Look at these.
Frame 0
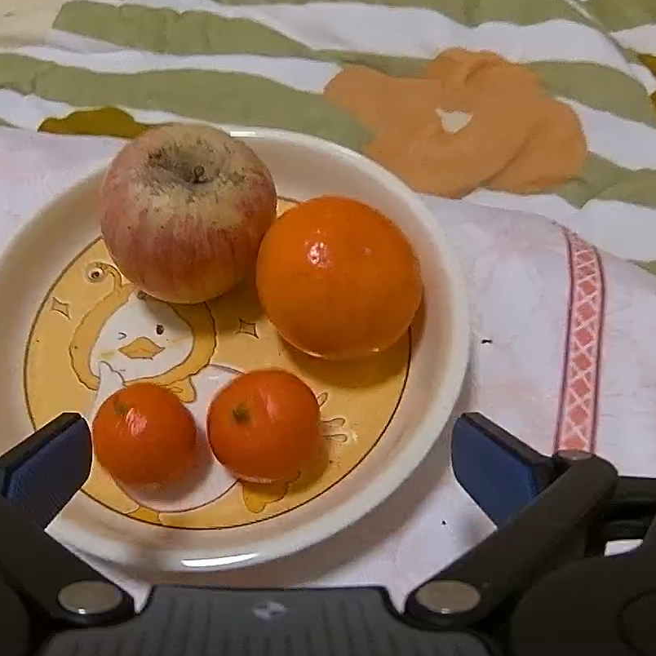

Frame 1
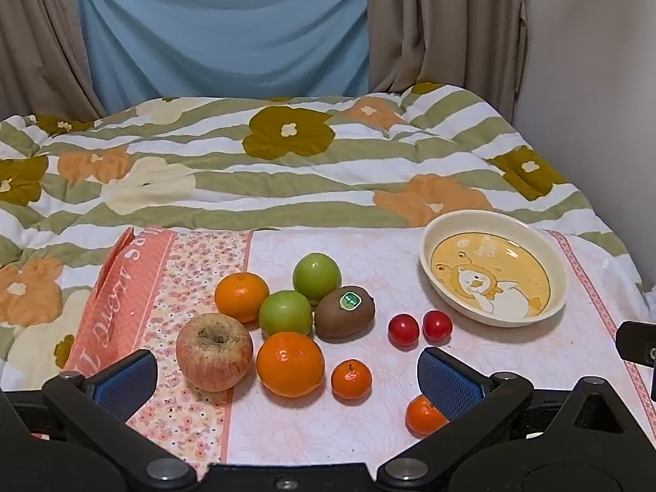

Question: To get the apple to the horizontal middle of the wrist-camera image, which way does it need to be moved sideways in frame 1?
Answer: right

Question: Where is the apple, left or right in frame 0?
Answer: left

